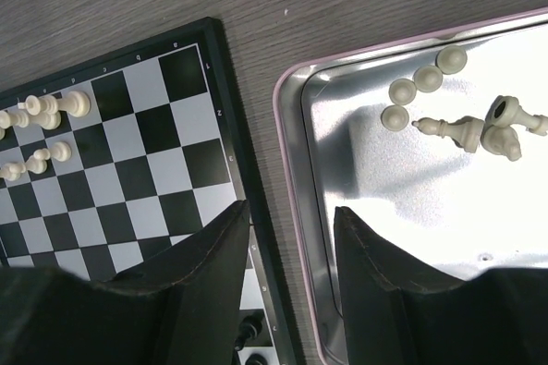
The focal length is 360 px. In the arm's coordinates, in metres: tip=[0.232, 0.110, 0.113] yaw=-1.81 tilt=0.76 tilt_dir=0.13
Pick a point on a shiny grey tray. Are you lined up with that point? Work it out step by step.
Shiny grey tray: pixel (300, 161)
Going straight down, the gripper lands at: (340, 172)
Gap right in the image ≈ -0.022 m
Gap up in the image ≈ 0.009 m
Image right, in the arm's axes = (cos(yaw), sin(yaw)) = (cos(-1.81), sin(-1.81)) = (-0.237, -0.972)
Image up, in the arm's axes = (-sin(yaw), cos(yaw)) = (0.972, -0.237)
Move = gap right × image right + gap up × image up = -0.022 × (-0.237, -0.972) + 0.009 × (0.972, -0.237) = (0.014, 0.019) m
Goal = tip + move = (0.232, 0.110) + (0.014, 0.019) = (0.246, 0.129) m
Length of the move = √(0.014² + 0.019²) = 0.024 m
Lined up (within 0.02 m)? 0.024 ≥ 0.02, so no
